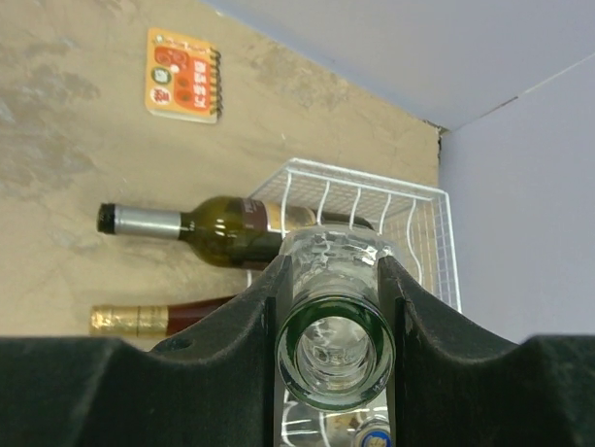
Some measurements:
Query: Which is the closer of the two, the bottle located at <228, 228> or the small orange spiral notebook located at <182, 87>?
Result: The closer one is the bottle.
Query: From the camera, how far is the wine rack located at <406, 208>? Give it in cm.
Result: The camera is 52 centimeters from the wine rack located at <406, 208>.
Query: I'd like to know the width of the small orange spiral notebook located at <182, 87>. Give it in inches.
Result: Probably around 3 inches.
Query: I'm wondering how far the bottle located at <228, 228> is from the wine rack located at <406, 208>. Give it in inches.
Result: approx 9 inches
